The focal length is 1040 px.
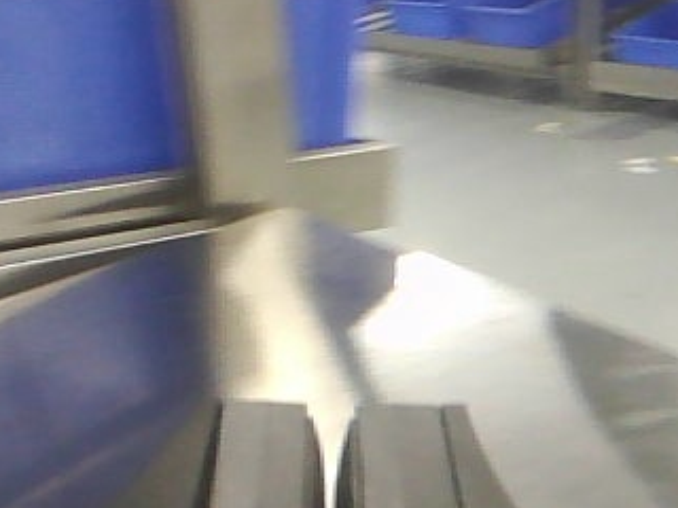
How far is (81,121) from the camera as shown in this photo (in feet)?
2.32

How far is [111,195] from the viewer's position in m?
0.69

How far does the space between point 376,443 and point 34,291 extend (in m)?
0.56

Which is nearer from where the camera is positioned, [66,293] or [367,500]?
[367,500]

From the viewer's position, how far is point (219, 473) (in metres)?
0.10

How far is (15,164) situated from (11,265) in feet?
0.31

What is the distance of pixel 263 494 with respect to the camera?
9.4cm

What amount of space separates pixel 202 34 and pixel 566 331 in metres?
0.31

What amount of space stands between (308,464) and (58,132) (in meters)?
0.64

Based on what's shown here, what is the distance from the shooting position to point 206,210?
707 millimetres

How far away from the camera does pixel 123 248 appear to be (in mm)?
665

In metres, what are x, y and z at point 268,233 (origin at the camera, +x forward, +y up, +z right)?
(0.684, 0.013, -0.046)

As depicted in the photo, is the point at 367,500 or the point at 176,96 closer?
the point at 367,500

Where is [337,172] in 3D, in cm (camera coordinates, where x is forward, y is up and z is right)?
(79.6, 6.3, 0.0)

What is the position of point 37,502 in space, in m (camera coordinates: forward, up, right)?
(0.392, -0.093, -0.113)

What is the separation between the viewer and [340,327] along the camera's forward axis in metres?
0.52

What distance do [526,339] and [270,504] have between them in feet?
1.37

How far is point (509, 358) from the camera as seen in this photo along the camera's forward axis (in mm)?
481

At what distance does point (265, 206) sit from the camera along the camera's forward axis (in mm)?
726

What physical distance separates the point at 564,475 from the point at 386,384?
3.88 inches
